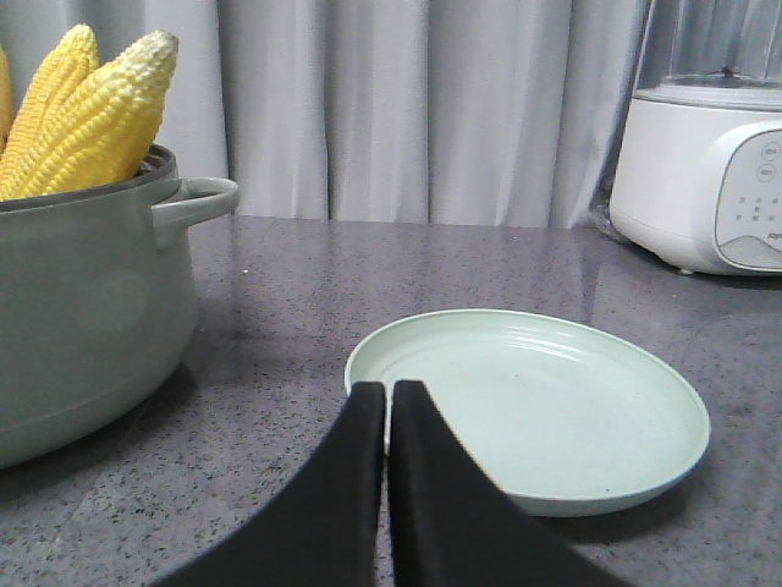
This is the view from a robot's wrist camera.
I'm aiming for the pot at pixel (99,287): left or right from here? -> left
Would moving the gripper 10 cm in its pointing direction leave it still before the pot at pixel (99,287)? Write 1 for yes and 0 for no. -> 1
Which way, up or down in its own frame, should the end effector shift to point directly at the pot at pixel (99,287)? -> down
